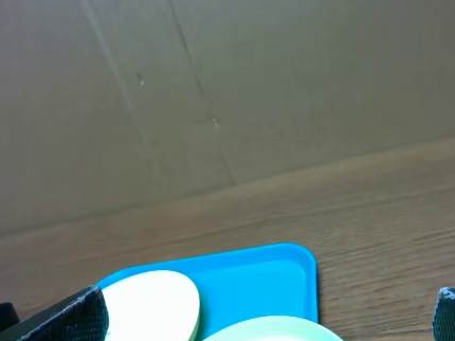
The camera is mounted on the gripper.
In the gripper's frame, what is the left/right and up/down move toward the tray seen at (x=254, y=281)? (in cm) Left 1.8 centimeters, then down 19.5 centimeters
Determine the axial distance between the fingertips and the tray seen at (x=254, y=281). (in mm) 235 millimeters
